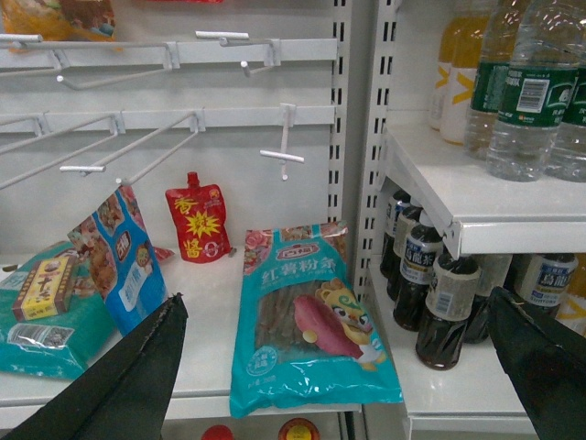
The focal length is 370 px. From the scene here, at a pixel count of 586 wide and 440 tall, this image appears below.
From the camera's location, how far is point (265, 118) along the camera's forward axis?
1.994ft

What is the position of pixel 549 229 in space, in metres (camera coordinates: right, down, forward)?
(0.230, 0.001, 0.336)

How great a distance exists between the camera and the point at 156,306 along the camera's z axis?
19.50 inches

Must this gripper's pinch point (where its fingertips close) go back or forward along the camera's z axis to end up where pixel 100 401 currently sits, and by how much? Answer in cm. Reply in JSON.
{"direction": "back", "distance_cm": 3.6}

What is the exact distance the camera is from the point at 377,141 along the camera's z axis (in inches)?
26.24

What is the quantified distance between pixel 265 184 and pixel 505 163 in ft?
1.349

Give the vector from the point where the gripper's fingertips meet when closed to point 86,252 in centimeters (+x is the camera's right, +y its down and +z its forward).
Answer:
(-22.8, 0.3, 27.6)

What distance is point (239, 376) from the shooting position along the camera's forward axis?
455mm

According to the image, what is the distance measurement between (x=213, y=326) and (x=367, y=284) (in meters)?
0.369

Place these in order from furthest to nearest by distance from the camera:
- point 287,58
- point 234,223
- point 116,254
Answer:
point 234,223 → point 287,58 → point 116,254

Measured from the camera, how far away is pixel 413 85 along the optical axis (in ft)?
2.025

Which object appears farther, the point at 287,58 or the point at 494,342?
the point at 287,58

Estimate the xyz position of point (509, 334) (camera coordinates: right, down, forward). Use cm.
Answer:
(5.2, 2.6, 9.1)

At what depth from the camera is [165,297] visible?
1.735ft

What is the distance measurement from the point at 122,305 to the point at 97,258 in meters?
0.069

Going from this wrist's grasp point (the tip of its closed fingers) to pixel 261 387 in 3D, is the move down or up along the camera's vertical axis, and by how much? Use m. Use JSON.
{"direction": "down", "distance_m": 0.164}

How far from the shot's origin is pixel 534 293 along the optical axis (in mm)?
519

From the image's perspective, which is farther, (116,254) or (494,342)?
(116,254)

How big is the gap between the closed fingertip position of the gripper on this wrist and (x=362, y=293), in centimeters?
76.6

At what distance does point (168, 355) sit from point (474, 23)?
54.5 centimetres

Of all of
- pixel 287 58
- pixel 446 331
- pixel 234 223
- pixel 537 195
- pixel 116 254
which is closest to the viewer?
pixel 537 195

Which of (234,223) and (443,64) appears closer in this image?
(443,64)

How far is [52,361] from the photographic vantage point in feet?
1.478

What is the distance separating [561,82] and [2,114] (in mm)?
773

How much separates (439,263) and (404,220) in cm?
12.8

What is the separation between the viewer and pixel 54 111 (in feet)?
1.946

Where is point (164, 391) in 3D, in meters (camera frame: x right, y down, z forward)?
(-0.032, 0.038, 0.086)
